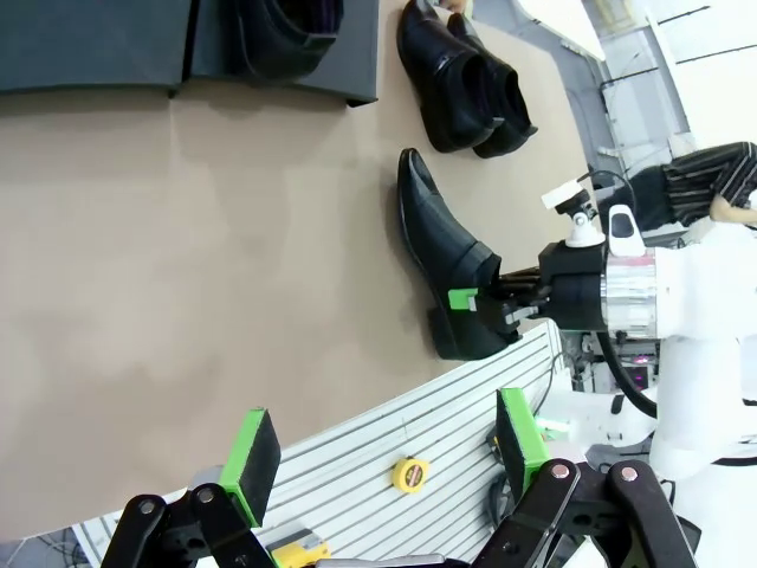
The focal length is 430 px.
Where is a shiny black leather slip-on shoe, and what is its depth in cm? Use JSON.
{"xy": [453, 260], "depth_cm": 48.6}
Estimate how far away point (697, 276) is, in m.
0.318
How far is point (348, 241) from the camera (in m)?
0.494
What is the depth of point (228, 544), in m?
0.077
